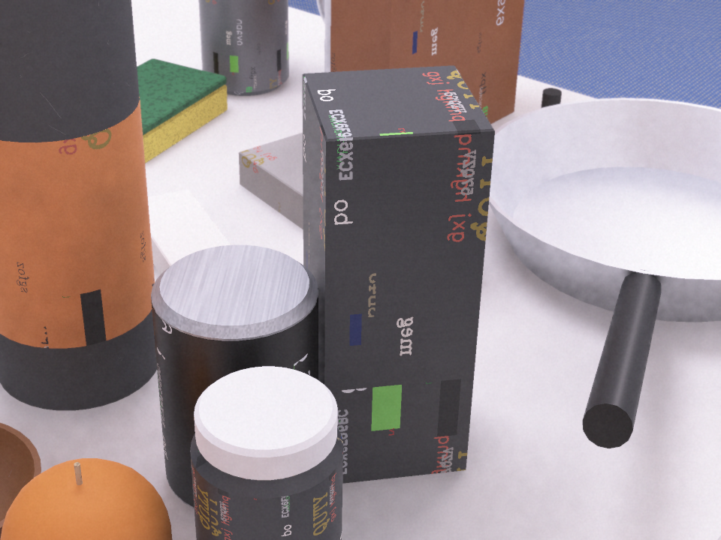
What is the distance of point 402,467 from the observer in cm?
60.2

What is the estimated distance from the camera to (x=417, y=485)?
601 millimetres

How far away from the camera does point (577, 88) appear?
258.5 cm

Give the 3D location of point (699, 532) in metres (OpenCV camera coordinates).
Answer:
(0.158, 0.122, 0.578)

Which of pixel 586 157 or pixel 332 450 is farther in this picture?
pixel 586 157

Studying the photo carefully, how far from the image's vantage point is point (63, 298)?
0.607m

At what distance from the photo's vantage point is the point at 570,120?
2.862 ft

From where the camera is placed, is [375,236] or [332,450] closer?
[332,450]

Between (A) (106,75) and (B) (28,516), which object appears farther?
(A) (106,75)

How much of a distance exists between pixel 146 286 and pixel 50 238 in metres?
0.068

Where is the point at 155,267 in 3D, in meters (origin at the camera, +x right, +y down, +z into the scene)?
(-0.126, -0.002, 0.762)

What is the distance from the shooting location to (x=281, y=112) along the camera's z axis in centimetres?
95.7

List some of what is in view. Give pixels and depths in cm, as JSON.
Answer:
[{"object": "box", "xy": [396, 259], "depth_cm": 53.7}]

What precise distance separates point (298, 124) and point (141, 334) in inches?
13.05

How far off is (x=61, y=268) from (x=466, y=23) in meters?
0.389

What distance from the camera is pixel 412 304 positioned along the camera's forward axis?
551 millimetres

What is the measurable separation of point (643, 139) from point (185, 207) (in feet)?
1.083

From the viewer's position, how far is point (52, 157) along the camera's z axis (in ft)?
1.859
